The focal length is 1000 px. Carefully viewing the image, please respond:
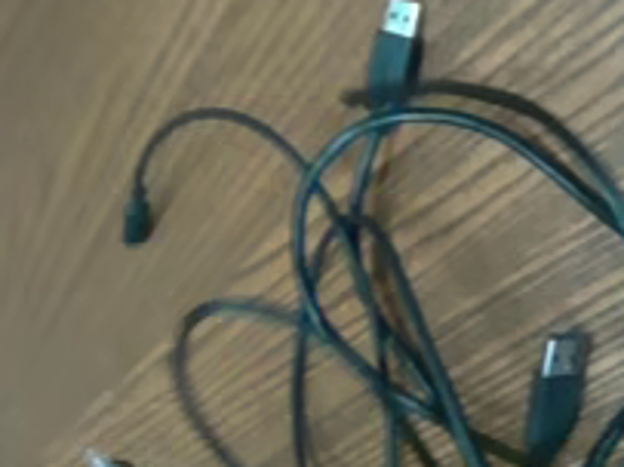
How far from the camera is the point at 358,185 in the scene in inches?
14.51

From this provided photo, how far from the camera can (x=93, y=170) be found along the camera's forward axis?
50.7 cm

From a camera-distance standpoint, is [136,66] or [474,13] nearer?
[474,13]

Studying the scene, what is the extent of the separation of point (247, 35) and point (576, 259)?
176 mm

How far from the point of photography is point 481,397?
33.8 centimetres

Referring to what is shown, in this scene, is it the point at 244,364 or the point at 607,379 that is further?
the point at 244,364

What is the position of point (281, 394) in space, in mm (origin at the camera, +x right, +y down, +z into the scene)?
(-11, 65, 414)

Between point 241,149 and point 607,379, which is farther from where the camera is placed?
point 241,149

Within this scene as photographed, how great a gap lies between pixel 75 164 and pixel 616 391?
1.037 feet

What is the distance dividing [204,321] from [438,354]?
0.442 feet

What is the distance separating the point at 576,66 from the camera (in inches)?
11.70

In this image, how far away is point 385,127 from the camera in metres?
0.36

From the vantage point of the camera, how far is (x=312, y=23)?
1.254ft

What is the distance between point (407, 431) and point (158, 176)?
176 mm

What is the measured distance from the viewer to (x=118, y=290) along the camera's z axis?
0.50m

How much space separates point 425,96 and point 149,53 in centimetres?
16.9

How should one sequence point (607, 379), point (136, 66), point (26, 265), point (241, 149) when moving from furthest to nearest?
point (26, 265) > point (136, 66) > point (241, 149) > point (607, 379)

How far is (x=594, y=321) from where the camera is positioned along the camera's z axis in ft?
0.99

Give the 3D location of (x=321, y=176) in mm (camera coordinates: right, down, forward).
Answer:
(5, -22, 385)

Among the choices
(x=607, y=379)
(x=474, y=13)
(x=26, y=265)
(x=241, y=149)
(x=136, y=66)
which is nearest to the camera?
(x=607, y=379)

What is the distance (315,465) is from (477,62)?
17.6 cm

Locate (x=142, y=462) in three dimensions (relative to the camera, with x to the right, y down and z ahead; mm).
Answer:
(-79, 108, 495)

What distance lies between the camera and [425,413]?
13.97 inches
